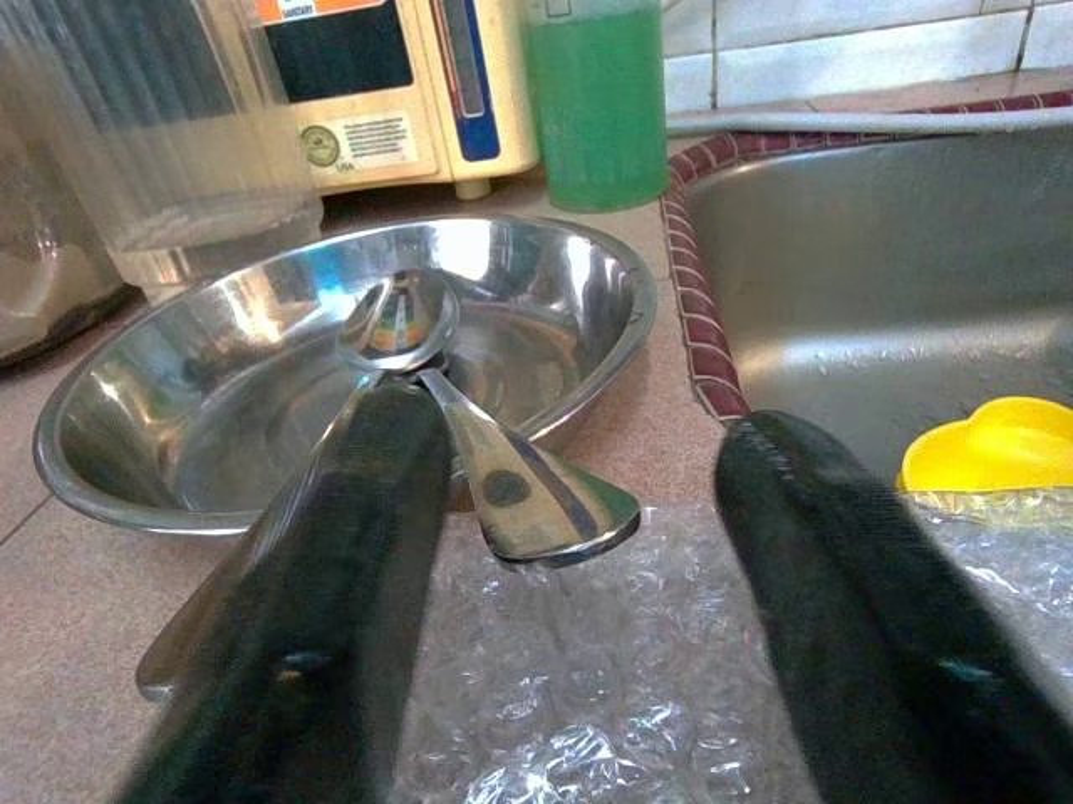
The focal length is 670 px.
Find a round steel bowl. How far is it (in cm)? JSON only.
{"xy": [180, 427], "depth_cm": 20.2}
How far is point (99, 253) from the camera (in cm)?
27.6
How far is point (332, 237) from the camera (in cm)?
25.1
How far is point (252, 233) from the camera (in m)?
0.284
